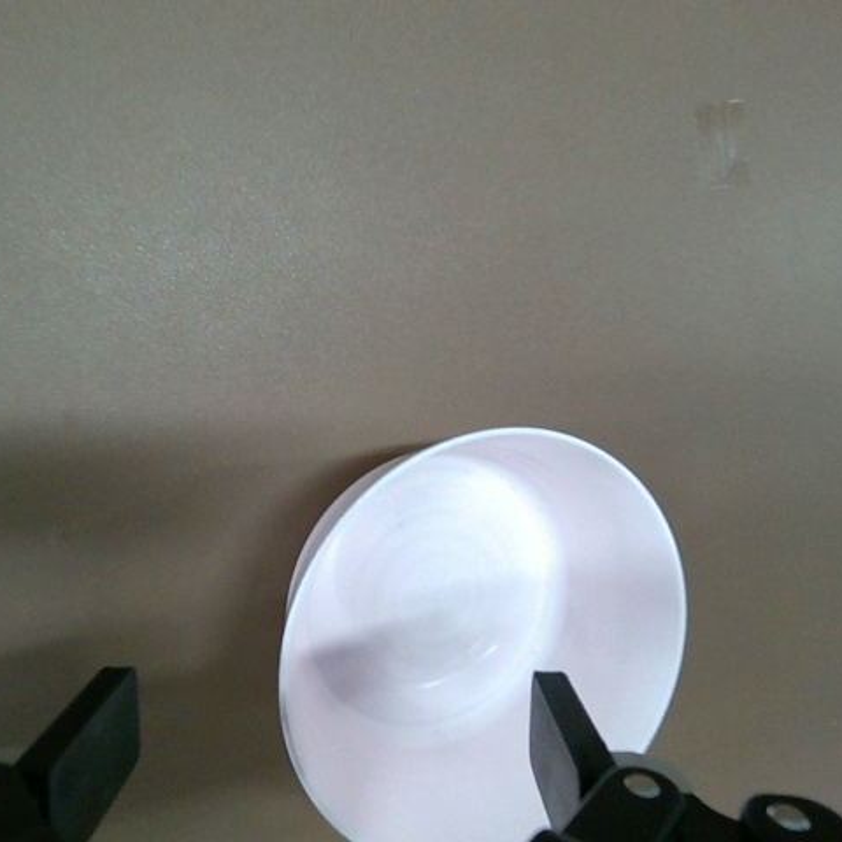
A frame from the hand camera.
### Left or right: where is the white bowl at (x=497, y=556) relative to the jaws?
My answer: right.

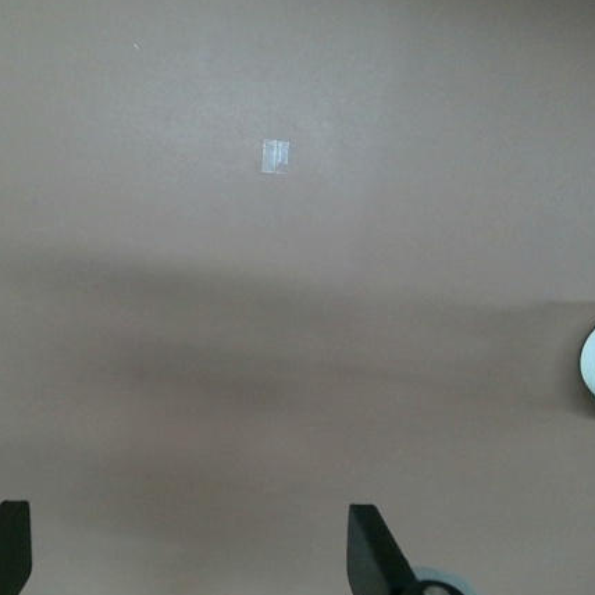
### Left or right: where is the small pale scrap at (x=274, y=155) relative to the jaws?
My answer: right.

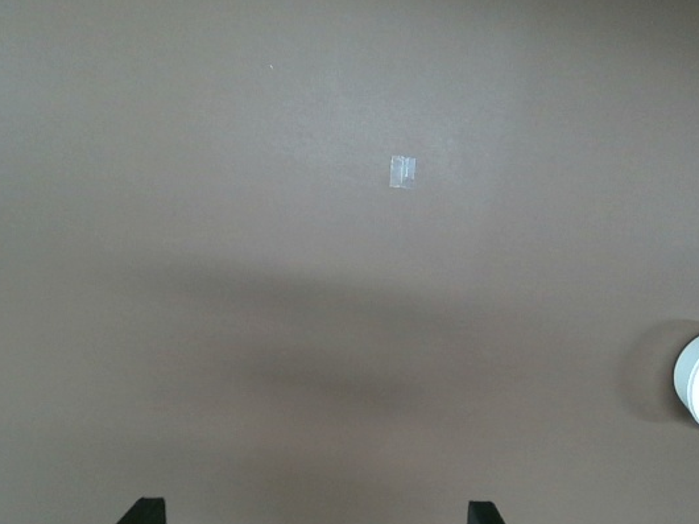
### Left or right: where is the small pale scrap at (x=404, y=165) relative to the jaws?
My answer: right.

